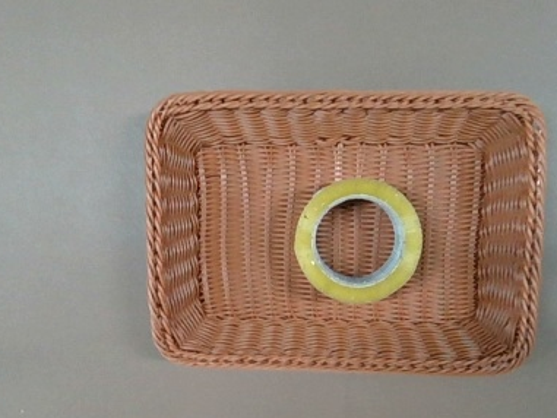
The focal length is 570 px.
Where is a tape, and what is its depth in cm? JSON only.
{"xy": [374, 287], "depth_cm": 52.1}
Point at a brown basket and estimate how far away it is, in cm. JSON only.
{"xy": [239, 162], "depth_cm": 55.3}
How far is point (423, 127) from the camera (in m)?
0.52
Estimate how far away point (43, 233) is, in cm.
58.2
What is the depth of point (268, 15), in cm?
53.7
